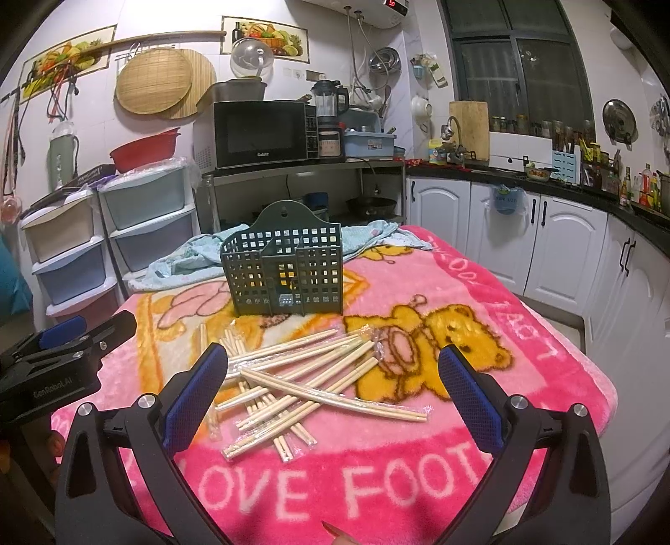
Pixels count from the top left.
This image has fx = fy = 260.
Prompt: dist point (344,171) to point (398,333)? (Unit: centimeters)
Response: 153.0 centimeters

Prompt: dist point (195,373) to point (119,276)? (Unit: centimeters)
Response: 95.8 centimeters

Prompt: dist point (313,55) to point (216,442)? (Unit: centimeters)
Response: 186.4 centimeters

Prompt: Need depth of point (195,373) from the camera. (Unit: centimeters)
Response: 8.0 centimeters

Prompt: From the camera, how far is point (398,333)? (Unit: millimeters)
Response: 336 millimeters

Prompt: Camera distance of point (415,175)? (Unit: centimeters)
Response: 146.3 centimeters

